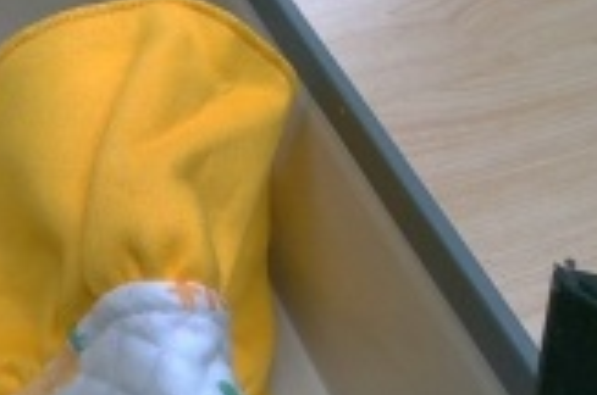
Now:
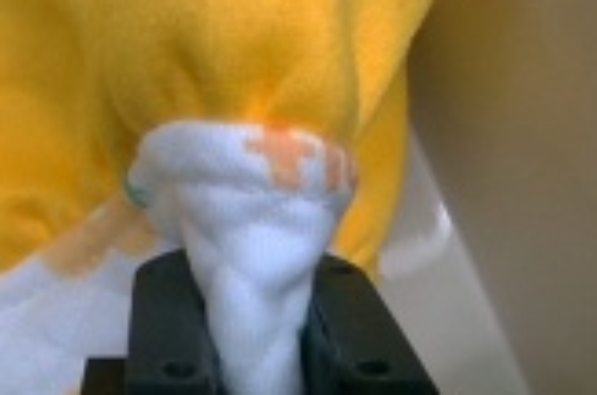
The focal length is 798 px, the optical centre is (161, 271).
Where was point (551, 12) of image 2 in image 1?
[350, 248]
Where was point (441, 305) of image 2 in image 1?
out of view
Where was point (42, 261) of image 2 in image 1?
out of view
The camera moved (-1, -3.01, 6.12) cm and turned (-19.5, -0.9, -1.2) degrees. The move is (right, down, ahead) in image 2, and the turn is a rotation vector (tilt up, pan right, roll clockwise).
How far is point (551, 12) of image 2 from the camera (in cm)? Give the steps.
In image 1: (350, 248)
Lens distortion: small
Corrected for the turn = (350, 248) rotated by (19.5, 0.9, 1.2) degrees = (381, -34)
Disparity in x = 381 - 551 = -170 px
Pixels from centre = 381 - 161 = 220 px
Depth = (focal length * move right - pixels from centre * move ahead) / disparity = (798 * (-1) - 220 * 6.12) / (-170) = (-798 - 1346.4) / (-170) = -2144.4 / (-170) = 12.6 cm
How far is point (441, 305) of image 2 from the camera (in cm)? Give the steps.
In image 1: out of view, so can't triangulate
Depth by eye ~ 17.9 cm
